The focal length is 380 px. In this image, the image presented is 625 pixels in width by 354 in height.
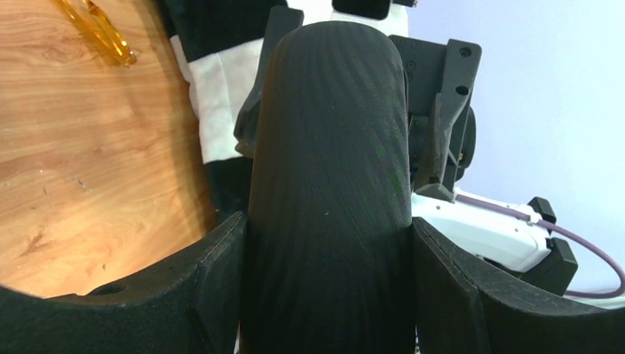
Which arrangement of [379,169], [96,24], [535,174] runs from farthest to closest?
[535,174] → [96,24] → [379,169]

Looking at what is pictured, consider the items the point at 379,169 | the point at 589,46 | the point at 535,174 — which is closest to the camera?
the point at 379,169

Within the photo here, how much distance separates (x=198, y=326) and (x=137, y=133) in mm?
410

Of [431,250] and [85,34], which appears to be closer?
[431,250]

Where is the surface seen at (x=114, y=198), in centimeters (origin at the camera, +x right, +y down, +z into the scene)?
(-20.1, 2.2, 40.2)

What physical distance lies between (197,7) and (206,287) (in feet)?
1.567

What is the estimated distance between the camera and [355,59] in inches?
5.81

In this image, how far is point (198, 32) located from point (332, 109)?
1.385ft

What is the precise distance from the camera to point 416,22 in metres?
0.718

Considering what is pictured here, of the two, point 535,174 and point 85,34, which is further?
point 535,174

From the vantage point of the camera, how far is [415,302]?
126 millimetres

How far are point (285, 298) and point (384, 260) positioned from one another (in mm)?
34

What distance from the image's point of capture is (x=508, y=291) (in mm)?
74

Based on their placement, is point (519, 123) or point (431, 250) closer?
point (431, 250)

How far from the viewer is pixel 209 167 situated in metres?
0.489

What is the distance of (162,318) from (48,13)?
425 millimetres

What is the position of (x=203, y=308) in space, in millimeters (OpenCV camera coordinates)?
(-26, 31, 93)

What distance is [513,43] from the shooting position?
67.9cm

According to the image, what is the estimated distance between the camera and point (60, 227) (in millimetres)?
344

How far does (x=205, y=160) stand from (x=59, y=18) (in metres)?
0.207

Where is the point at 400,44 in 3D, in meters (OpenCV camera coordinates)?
(0.059, -0.087, 0.249)

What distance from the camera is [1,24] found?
13.26 inches

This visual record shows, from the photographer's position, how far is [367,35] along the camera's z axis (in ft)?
0.504
